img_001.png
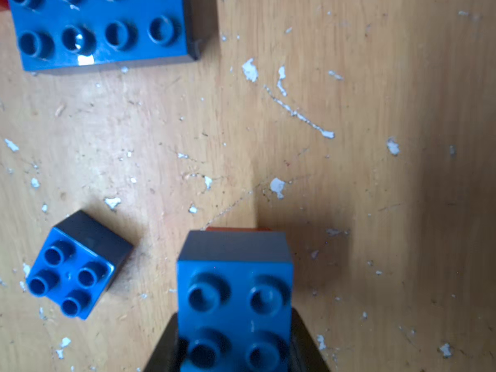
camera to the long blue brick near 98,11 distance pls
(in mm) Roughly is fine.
90 mm
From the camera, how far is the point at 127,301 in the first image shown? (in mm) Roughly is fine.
143 mm
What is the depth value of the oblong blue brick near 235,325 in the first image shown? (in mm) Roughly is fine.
79 mm
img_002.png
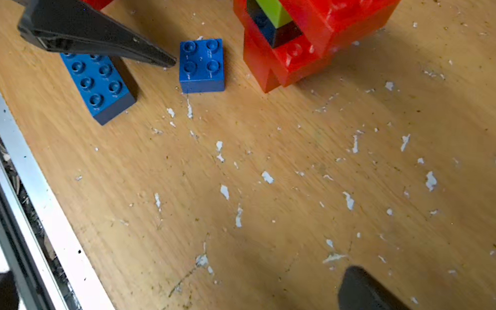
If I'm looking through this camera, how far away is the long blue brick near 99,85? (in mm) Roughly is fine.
224 mm
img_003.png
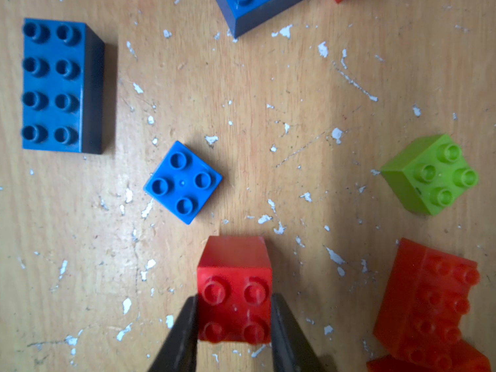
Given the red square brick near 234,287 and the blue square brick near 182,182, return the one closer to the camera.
The red square brick
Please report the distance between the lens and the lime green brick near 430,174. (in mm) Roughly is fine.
130 mm
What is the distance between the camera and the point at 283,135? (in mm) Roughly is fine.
139 mm
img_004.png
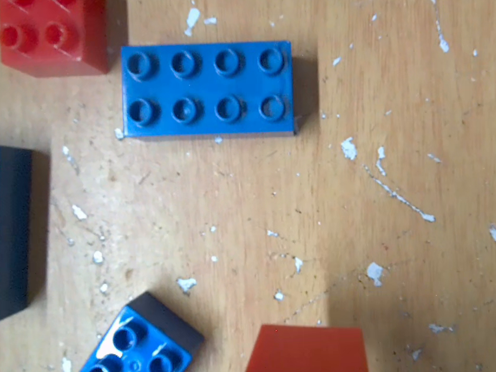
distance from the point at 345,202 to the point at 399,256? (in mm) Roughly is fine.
30 mm
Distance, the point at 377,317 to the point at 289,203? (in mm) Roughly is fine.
57 mm
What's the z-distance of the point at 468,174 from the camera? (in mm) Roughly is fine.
154 mm
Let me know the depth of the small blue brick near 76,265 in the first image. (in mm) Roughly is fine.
116 mm
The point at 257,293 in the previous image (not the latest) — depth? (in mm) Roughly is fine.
91 mm
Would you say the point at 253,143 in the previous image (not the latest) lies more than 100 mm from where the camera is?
Yes
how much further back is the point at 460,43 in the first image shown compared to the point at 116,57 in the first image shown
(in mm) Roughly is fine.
20 mm
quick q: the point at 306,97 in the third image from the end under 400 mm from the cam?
Yes
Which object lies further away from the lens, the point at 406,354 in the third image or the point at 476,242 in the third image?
The point at 476,242 in the third image
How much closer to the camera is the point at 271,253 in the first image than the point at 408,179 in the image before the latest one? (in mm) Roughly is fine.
49 mm
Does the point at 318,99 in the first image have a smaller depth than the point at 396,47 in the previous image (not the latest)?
Yes
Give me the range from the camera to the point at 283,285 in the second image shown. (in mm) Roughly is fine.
221 mm
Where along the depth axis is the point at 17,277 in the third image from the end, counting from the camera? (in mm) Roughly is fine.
209 mm
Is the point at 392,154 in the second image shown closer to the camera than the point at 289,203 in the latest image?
No
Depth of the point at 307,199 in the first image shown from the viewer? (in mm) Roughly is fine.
130 mm
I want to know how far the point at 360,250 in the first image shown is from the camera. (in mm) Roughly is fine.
137 mm
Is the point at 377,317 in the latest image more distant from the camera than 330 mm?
No
